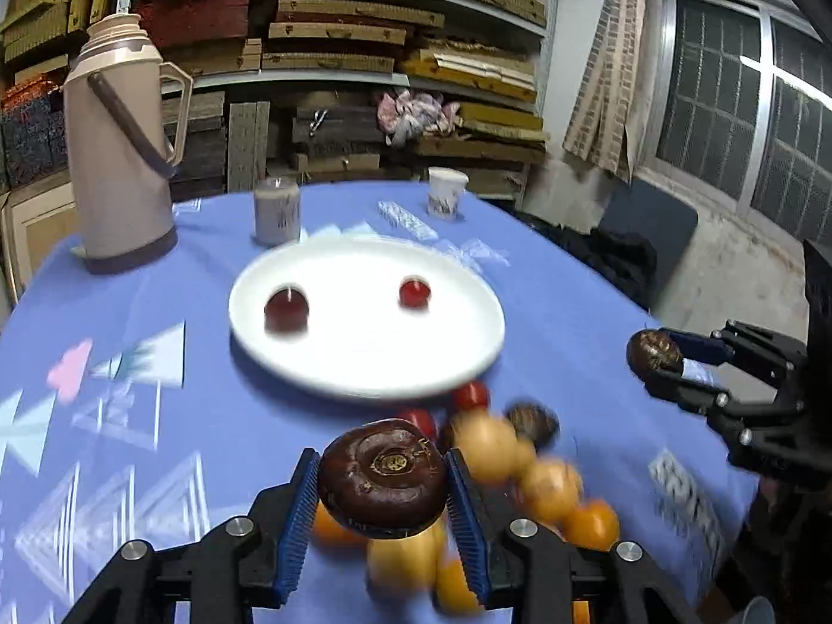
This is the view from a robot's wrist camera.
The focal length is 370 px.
Do you know how wide the dark brown round fruit at x=382, y=474 is?
a. 6.2 cm
b. 3.9 cm
Answer: b.
Nearer to camera: the white plate, or the paper cup at x=448, y=184?
a. the white plate
b. the paper cup
Answer: a.
Report the depth value at the dark brown round fruit at x=382, y=474.
a. 7.5 cm
b. 10.5 cm
Answer: b.
